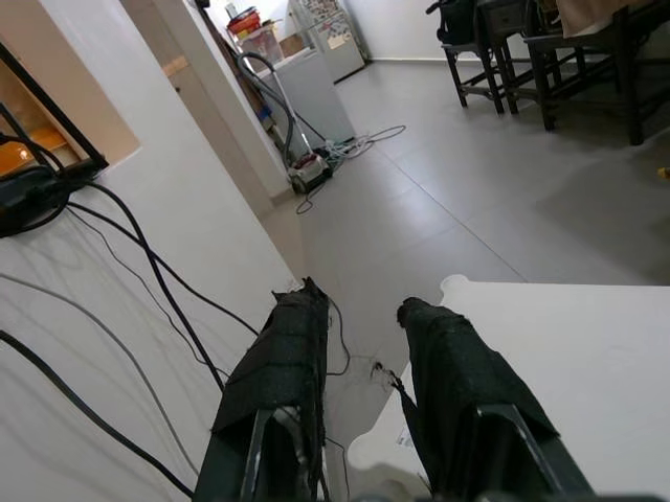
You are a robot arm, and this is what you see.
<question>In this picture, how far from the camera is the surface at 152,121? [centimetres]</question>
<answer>95cm</answer>
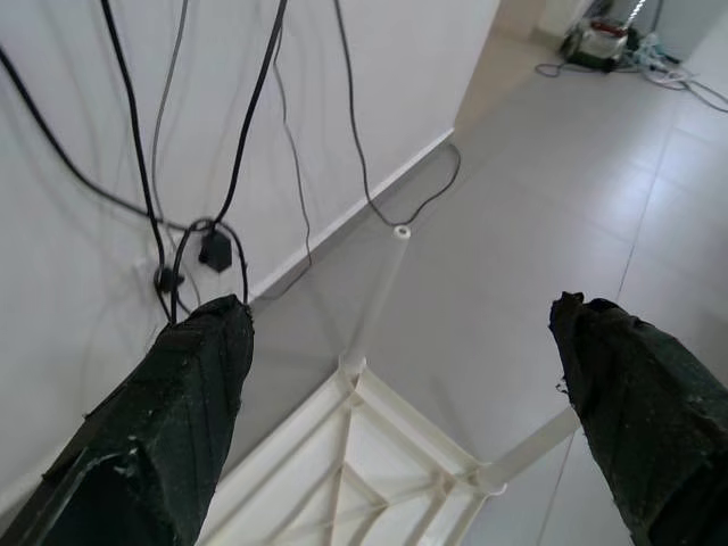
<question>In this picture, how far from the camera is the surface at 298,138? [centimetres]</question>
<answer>73cm</answer>
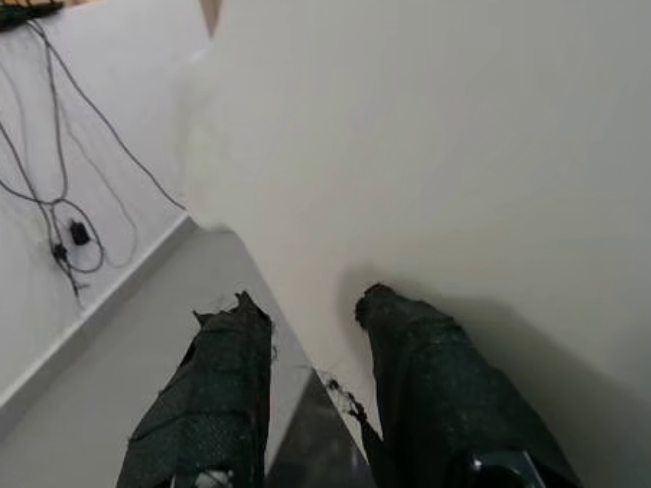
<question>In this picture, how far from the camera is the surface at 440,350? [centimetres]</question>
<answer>8cm</answer>
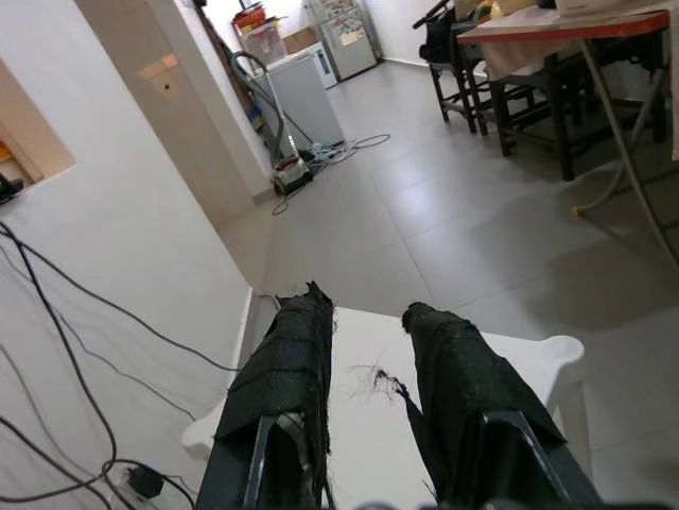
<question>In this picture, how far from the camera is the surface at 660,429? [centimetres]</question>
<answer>83cm</answer>
